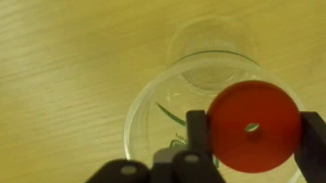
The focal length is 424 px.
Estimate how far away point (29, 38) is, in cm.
31.3
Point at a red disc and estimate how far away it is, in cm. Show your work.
Pixel: (262, 148)
Endpoints: (249, 81), (259, 173)
Size in pixels = √((259 − 249)² + (173 − 81)²) = 93 px
Actual size ≈ 3.6 cm
Depth = focal length × actual size ÷ size in pixels = 424 × 3.6 ÷ 93 = 16.4 cm
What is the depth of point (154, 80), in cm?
30.5
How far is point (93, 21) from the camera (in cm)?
30.4
